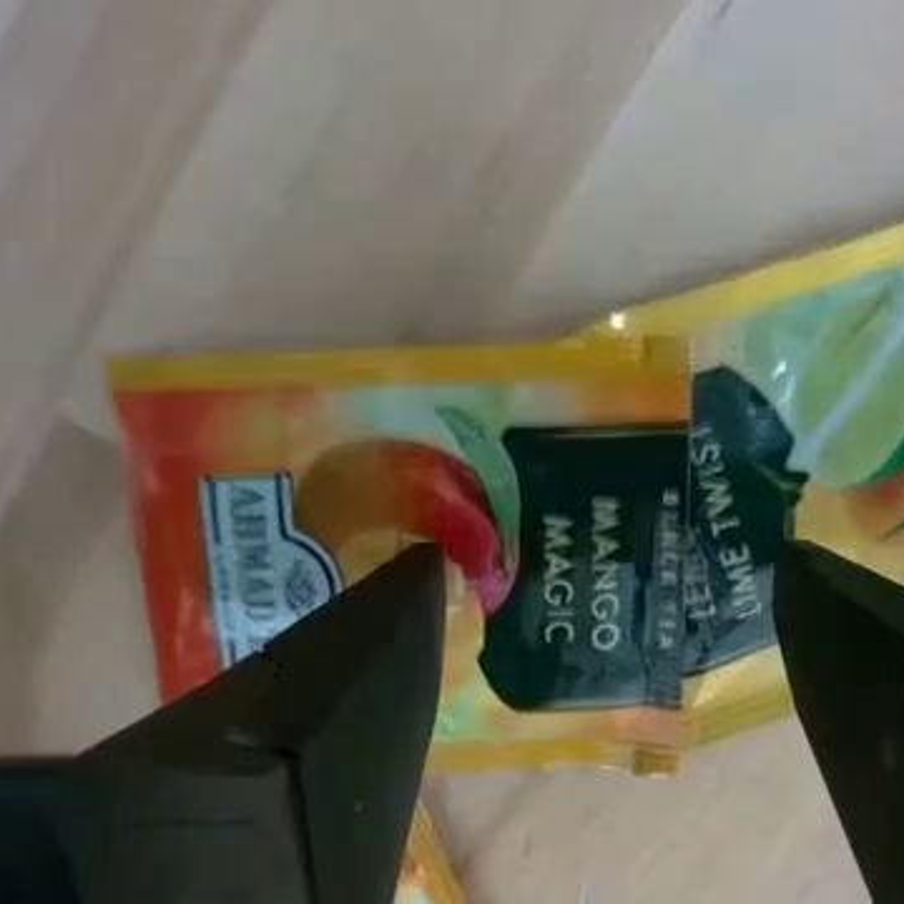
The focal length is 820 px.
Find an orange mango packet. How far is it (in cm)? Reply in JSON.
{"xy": [495, 450], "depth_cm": 10.9}
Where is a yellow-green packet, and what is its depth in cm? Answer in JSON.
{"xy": [897, 430], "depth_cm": 11.4}
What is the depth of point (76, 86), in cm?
10.1
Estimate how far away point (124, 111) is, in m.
0.10
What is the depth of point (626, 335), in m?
0.11
